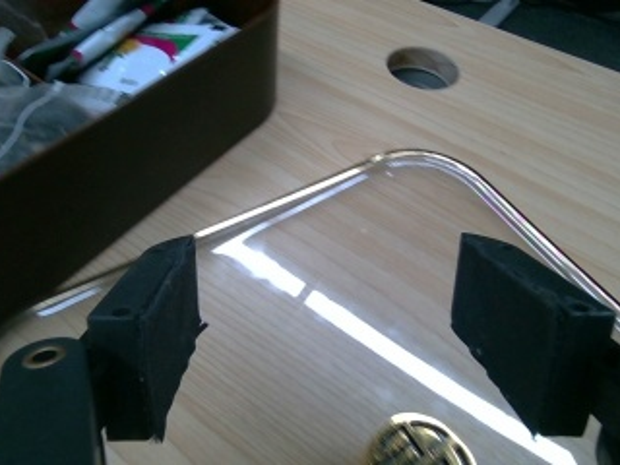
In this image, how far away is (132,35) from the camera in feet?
0.707

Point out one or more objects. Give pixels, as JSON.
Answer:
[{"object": "clear lid", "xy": [384, 262]}]

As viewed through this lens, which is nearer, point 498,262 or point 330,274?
point 498,262

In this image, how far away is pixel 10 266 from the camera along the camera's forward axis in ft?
0.492

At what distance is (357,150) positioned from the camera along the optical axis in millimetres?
240

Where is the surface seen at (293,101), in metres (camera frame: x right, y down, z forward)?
(-0.010, -0.081, 0.260)

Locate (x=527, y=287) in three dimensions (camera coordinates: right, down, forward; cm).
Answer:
(3.8, 1.0, 7.5)

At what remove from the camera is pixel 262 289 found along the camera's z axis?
0.185 m

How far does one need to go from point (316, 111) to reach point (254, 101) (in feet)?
0.149

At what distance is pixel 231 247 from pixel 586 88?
265 millimetres

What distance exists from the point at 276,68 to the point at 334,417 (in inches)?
6.98

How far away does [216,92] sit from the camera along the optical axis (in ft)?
0.637

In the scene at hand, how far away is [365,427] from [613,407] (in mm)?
105

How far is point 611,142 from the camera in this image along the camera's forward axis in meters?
0.262

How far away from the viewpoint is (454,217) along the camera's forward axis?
0.715 feet

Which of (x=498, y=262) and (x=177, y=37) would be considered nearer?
(x=498, y=262)

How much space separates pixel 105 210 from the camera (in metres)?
0.175

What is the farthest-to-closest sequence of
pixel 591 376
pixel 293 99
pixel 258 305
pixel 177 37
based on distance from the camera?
pixel 293 99, pixel 177 37, pixel 258 305, pixel 591 376
